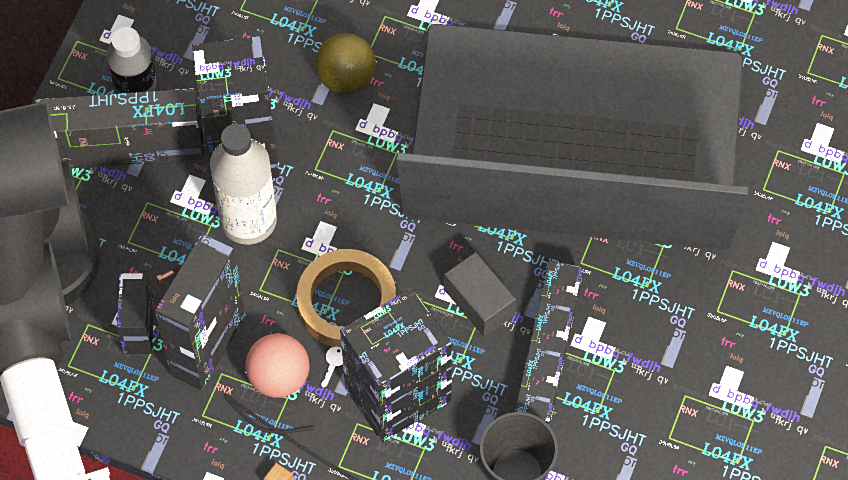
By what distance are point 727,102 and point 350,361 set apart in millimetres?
544

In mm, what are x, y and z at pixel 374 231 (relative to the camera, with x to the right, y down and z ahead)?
(-54, -9, 2928)

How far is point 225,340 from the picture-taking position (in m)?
2.852

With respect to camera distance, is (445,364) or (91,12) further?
(91,12)

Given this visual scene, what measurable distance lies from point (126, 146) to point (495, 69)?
416 mm

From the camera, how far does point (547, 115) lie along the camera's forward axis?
2971 mm

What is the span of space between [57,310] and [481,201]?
479 millimetres

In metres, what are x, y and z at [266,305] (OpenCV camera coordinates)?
(-0.168, 0.070, 2.892)

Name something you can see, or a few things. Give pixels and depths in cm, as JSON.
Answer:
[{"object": "ball", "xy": [345, 63], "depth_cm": 294.3}]

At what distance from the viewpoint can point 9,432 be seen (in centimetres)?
368.1

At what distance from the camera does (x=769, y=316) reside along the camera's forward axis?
288.3 cm

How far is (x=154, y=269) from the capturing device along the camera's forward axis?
291.1 cm

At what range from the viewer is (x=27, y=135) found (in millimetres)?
2504

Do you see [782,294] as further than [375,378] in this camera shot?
Yes

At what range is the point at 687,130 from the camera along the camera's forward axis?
2962 millimetres

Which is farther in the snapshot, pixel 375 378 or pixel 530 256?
pixel 530 256

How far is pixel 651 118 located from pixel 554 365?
1.072 feet

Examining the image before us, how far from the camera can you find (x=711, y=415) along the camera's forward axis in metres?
2.836
